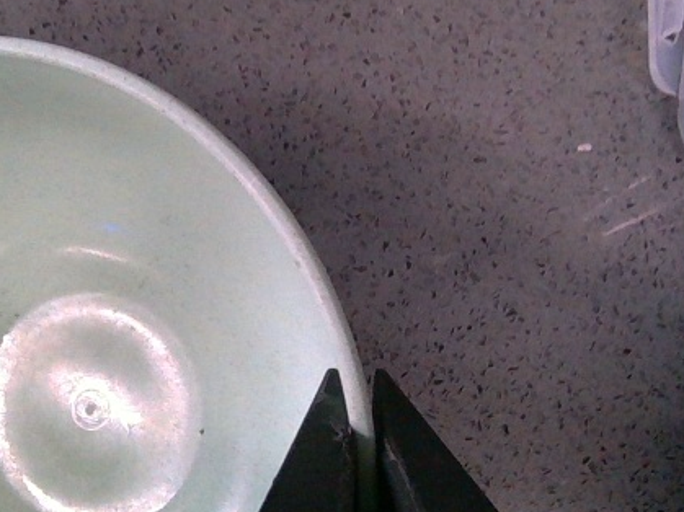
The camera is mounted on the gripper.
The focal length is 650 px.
Prompt: From the camera, how far is the green bowl at pixel (8, 335), in centimeters?
Response: 14 centimetres

Prompt: How much further from the lens than the surface at (92, 338) is the surface at (353, 284), in centimeters?
Response: 5 centimetres

Prompt: Next, the distance between the surface at (670, 93) and the green bowl at pixel (8, 335). Report lengths in centimeters.
Response: 20 centimetres

Prompt: The surface at (182, 266) is how far from the camera, in centimeters?
Response: 13 centimetres

Prompt: Guess how far the surface at (441, 116) is from the lens. Report lengths in centimeters.
Response: 21 centimetres

Prompt: Give me the range from the camera to the surface at (670, 93). Report lengths in centimeters.
Response: 21 centimetres

